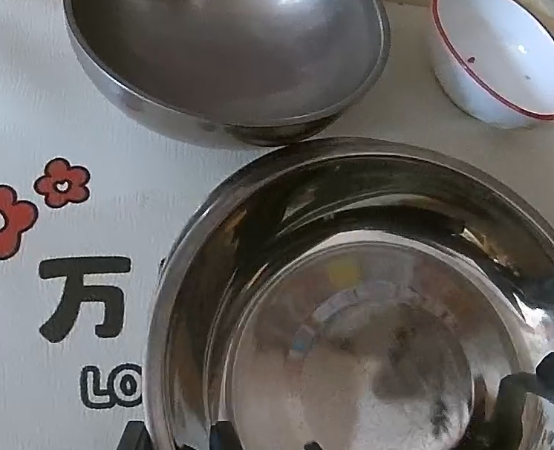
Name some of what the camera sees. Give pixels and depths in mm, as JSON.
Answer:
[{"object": "steel mixing bowl", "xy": [225, 29], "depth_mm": 220}]

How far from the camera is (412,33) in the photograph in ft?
0.941

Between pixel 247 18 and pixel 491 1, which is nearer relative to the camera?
pixel 247 18

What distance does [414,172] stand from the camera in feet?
0.620

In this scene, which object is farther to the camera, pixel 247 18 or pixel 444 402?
pixel 247 18

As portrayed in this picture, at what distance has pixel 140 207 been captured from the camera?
0.207m

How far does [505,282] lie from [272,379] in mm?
98

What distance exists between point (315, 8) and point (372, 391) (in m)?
0.154

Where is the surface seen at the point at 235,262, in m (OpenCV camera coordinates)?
(-0.013, 0.012, 0.171)

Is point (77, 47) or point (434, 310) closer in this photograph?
point (77, 47)

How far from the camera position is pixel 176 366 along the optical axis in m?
0.146

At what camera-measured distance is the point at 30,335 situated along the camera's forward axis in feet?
0.580

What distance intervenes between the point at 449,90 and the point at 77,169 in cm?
17.8

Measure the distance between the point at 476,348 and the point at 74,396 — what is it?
14.9cm

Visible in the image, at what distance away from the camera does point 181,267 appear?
154 millimetres

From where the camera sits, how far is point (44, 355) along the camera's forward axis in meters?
0.176

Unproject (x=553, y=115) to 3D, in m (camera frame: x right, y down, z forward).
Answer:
(0.136, -0.056, 0.243)

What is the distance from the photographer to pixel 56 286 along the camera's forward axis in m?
0.186
